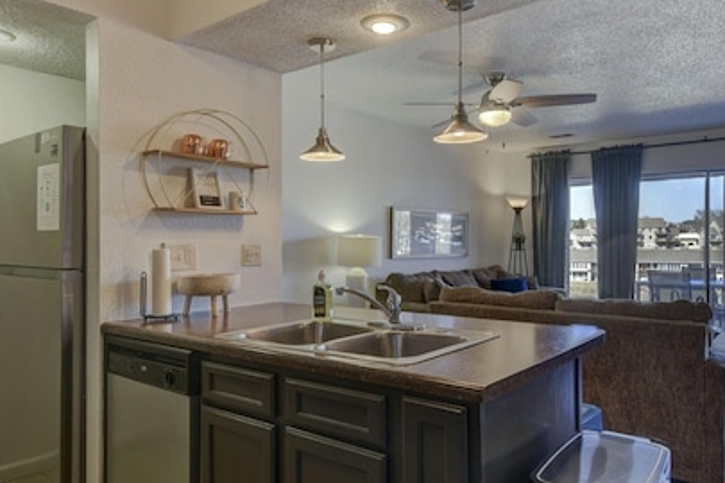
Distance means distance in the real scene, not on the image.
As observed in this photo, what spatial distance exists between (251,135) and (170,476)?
1.68 m

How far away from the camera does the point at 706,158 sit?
19.1 feet

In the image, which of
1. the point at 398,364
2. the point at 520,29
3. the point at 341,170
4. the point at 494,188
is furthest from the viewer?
the point at 494,188

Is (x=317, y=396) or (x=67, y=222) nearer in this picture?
(x=317, y=396)

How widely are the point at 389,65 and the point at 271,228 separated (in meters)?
1.66

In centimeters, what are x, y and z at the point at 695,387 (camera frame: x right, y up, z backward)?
(170, -74, -262)

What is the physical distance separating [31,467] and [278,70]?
229 cm

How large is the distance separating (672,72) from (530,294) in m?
2.10

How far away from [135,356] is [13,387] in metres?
0.99

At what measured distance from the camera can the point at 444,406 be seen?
1292mm

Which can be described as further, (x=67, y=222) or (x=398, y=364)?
(x=67, y=222)

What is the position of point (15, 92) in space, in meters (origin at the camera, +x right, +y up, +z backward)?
(-1.88, 0.82, -3.10)

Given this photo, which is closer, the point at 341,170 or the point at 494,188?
the point at 341,170

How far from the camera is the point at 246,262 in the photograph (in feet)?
9.48

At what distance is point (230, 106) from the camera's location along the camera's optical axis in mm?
2837

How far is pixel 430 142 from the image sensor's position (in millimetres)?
6236

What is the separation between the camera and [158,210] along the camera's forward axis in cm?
255

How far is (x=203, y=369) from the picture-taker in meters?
1.94

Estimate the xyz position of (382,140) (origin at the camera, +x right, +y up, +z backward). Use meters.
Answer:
(0.22, 1.05, -5.60)

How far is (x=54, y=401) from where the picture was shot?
2416 millimetres

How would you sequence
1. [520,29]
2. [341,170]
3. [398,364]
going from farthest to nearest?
[341,170] → [520,29] → [398,364]

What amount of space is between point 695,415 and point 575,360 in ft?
4.40

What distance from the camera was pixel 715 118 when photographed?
5.28 metres
